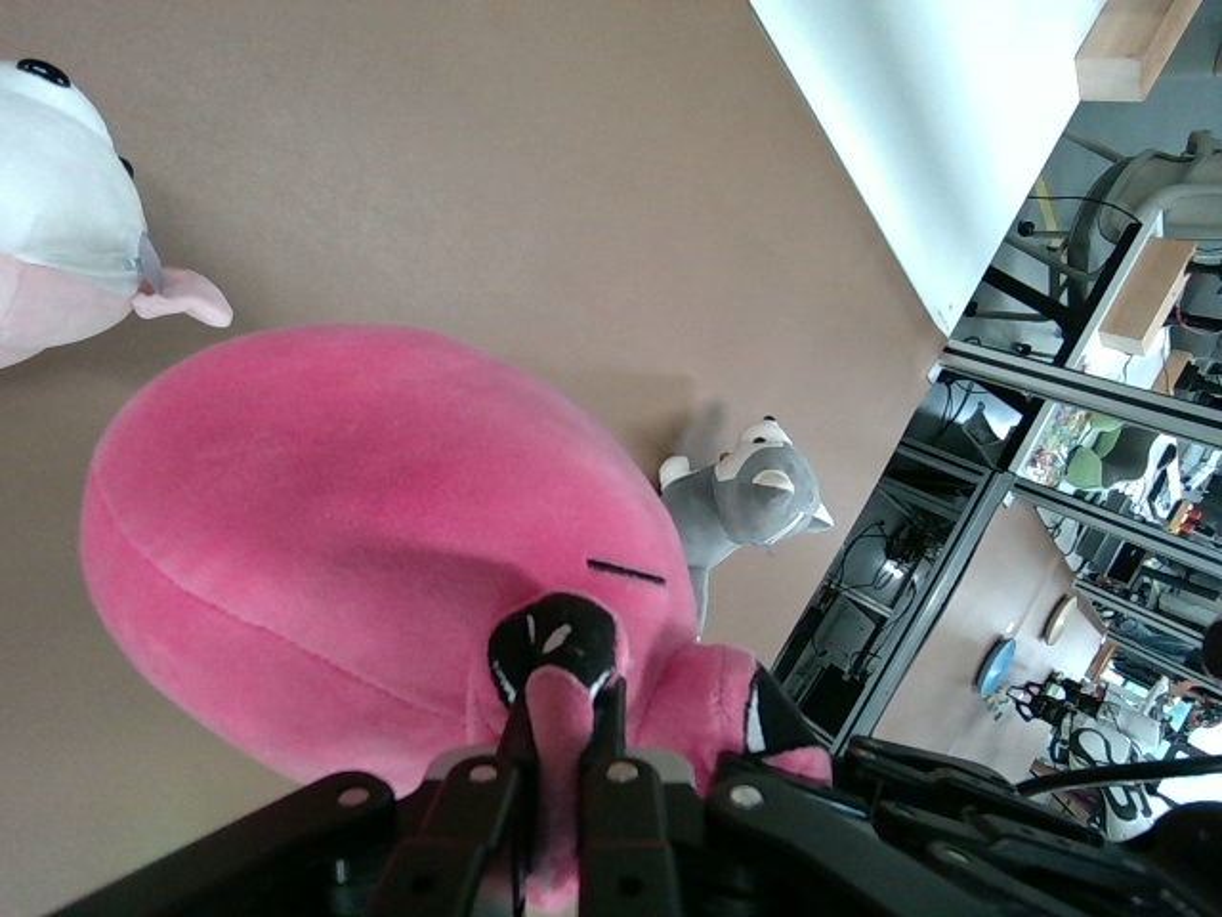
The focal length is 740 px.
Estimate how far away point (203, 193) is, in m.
0.441
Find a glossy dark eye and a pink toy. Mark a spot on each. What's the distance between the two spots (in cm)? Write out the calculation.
Glossy dark eye: pixel (35, 67), depth ≈ 28.0 cm
Pink toy: pixel (363, 535), depth ≈ 18.0 cm
Gap in the image plane ≈ 23.2 cm
Depth gap = 28.0 - 18.0 = 10.0 cm
Straight-line distance = √(gap in the image plane² + depth gap²) = √(23.2² + 10.0²) = 25.3 cm
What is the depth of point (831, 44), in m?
0.755
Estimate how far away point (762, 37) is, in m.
0.691
